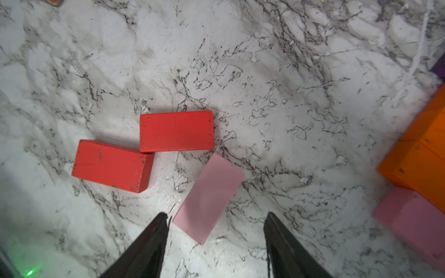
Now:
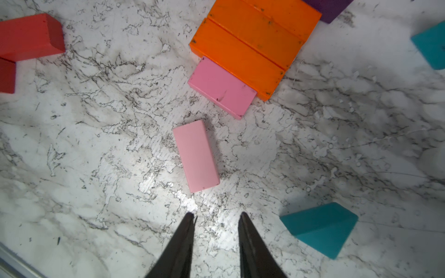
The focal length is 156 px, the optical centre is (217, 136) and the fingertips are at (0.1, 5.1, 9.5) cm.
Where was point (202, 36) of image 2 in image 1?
[414, 165]
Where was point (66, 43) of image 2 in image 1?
[216, 138]
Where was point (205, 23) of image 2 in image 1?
[419, 150]
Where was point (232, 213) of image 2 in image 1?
out of view
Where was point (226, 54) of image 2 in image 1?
out of view
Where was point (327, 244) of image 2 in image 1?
out of view
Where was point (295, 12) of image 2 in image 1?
out of view
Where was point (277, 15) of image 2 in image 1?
out of view
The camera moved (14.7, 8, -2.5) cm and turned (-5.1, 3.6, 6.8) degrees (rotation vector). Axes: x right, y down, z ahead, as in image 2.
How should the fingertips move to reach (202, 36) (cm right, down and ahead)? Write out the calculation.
In image 1: (414, 165)
Lens distortion: small
Without the rotation = (414, 165) rotated by (5.1, -3.6, -6.8) degrees = (390, 128)
Shift in x = 390 - 202 = 188 px
Pixels from centre = 390 - 217 = 173 px
Depth = (focal length · move right - pixels from centre · move ahead) / shift = (156 · 14.7 - 173 · (-2.5)) / 188 = (2293.2 - (-432.5)) / 188 = 2725.7 / 188 = 14.5 cm
Right of the camera ≈ -1.5 cm
Down from the camera ≈ -8.6 cm
Offset = (right, down, depth) - fingertips = (-1.5, -8.6, 14.5) - (0.1, 5.1, 9.5) = (-1.6, -13.7, 5.0) cm
Between the fingers? no
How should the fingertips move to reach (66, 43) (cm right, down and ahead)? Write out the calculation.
In image 1: (216, 138)
Lens distortion: small
Without the rotation = (216, 138) rotated by (5.1, -3.6, -6.8) degrees = (206, 125)
Shift in x = 206 - 66 = 140 px
Pixels from centre = 206 - 217 = -11 px
Depth = (focal length · move right - pixels from centre · move ahead) / shift = (156 · 14.7 - (-11) · (-2.5)) / 140 = (2293.2 - 27.5) / 140 = 2265.7 / 140 = 16.2 cm
Right of the camera ≈ -15.8 cm
Down from the camera ≈ -9.0 cm
Offset = (right, down, depth) - fingertips = (-15.8, -9.0, 16.2) - (0.1, 5.1, 9.5) = (-15.9, -14.1, 6.7) cm
Between the fingers? no
